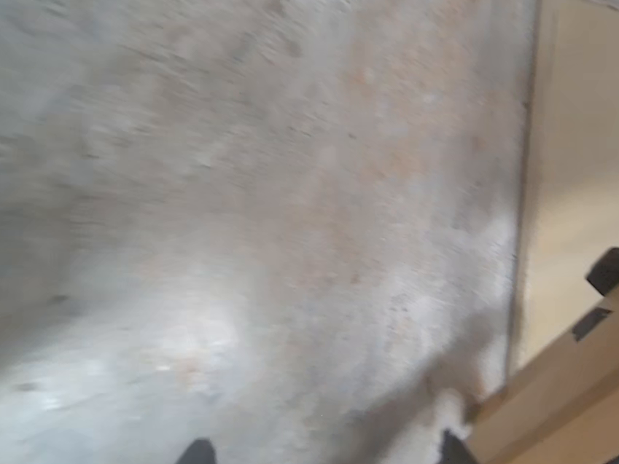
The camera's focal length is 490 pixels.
Report the depth value at the spot at pixel [326, 216]. Roughly is fine.
Approximately 0.16 meters
Give the depth of the spot at pixel [82, 116] relative to the camera. Roughly is fine.
Approximately 0.11 meters
Which lies at the greater depth: the spot at pixel [313, 200] or the spot at pixel [370, 363]?
The spot at pixel [370, 363]
Is the spot at pixel [510, 125] at less than 0.4 meters from the camera? Reply YES or NO.
YES
Relative to the spot at pixel [283, 156], how far back does the spot at pixel [383, 112] sit? Roughly is fine.
Approximately 0.02 meters
